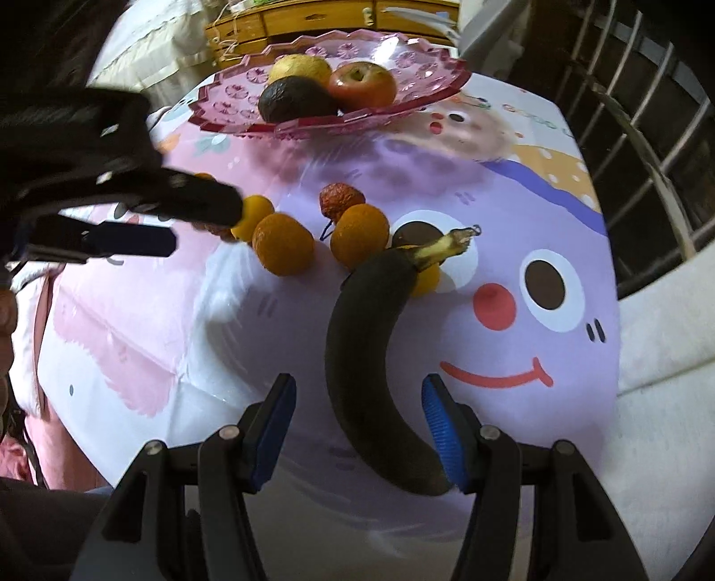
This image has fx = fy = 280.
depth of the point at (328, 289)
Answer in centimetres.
17.8 cm
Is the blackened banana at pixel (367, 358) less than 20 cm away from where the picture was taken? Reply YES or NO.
YES
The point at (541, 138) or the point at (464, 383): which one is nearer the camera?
The point at (464, 383)
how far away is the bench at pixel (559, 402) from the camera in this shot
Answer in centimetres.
14.3 cm
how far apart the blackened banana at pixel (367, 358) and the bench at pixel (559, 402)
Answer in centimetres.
14.0 cm
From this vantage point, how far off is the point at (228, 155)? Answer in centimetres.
23.5 cm
